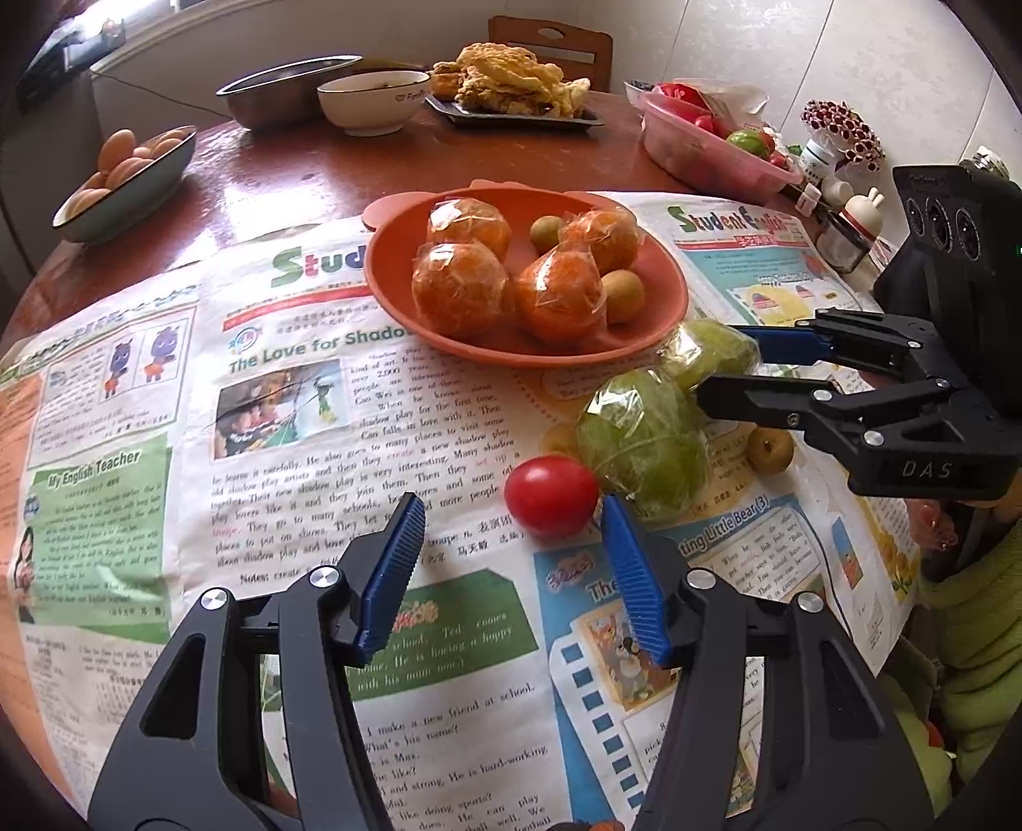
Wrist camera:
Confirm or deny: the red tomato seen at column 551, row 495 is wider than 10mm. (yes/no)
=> Yes
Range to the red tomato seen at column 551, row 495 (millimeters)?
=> 116
